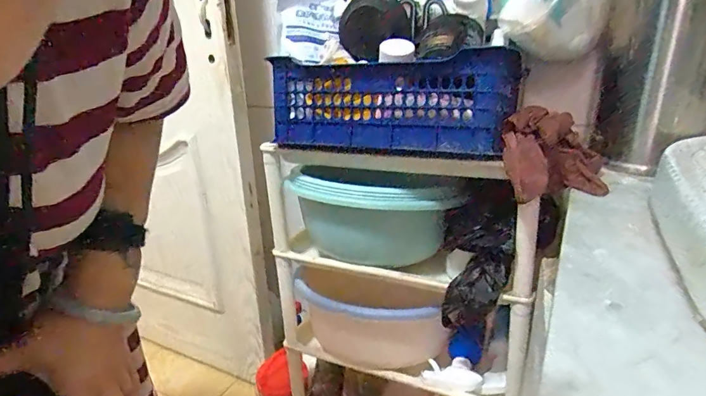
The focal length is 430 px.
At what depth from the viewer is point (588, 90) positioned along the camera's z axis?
746 millimetres

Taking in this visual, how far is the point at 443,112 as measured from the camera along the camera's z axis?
590 mm

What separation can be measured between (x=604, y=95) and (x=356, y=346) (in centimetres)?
60.4

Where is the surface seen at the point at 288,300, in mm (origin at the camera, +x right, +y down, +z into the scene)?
(-124, 195, 825)

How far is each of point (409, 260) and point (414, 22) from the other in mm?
377

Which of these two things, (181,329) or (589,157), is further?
(181,329)

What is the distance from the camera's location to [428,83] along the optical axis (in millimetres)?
602

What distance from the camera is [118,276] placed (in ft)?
1.26

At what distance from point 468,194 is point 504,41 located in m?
0.22

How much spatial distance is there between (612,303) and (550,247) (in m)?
0.23

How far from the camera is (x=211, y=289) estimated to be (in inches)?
44.63

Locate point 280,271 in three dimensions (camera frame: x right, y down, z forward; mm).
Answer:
(-138, 139, 821)

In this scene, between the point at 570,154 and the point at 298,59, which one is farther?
the point at 298,59

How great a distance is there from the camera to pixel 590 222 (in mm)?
506

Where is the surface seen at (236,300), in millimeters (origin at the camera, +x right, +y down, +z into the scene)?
(-297, 261, 1100)

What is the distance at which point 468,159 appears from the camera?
598mm

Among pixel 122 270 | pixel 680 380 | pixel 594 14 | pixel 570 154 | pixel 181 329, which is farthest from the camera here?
pixel 181 329

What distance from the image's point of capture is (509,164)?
1.823 feet

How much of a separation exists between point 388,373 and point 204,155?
24.77 inches

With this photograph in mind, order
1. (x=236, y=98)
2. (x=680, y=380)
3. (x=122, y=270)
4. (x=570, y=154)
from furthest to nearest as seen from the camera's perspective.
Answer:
1. (x=236, y=98)
2. (x=570, y=154)
3. (x=122, y=270)
4. (x=680, y=380)

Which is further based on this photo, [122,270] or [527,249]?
[527,249]

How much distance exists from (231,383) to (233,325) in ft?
0.55

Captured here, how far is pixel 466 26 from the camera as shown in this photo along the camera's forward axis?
1.999ft
